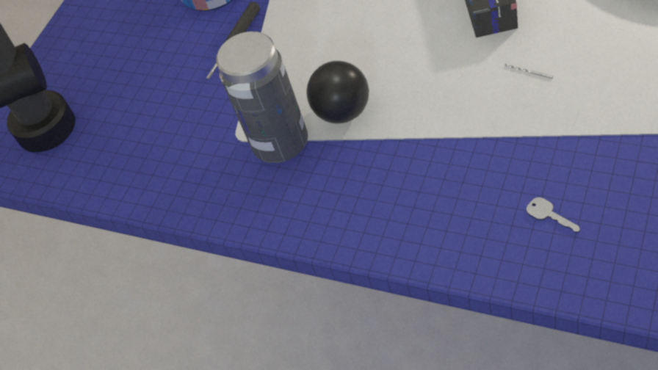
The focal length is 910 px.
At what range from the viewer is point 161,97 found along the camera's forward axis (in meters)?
1.070

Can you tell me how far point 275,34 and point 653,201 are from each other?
479 millimetres

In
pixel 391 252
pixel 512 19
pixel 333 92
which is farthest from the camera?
pixel 512 19

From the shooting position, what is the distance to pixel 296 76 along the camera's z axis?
1.041m

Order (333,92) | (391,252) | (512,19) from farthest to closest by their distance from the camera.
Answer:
(512,19) > (333,92) > (391,252)

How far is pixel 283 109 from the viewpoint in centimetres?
91.0

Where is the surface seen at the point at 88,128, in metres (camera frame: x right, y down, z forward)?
(-0.280, -0.066, 1.064)

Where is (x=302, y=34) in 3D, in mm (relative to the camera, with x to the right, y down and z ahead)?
(-31, -178, 1080)

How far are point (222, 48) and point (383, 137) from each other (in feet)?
0.642

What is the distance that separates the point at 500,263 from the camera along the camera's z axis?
0.845 metres

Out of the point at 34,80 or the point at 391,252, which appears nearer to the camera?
the point at 391,252

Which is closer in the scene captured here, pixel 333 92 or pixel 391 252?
pixel 391 252

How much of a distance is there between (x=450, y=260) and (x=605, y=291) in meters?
0.142

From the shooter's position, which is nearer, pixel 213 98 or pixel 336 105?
pixel 336 105

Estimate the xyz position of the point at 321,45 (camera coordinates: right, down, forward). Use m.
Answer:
(-0.009, -0.163, 1.064)

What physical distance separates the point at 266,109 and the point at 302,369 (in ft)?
2.458

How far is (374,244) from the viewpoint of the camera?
88.6cm

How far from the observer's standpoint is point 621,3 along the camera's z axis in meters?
1.005

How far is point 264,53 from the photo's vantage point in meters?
0.870

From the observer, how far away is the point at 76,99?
3.602 feet

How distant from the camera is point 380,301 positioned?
5.203 feet

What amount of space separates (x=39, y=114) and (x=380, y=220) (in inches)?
16.35

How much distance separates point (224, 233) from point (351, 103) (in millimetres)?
187
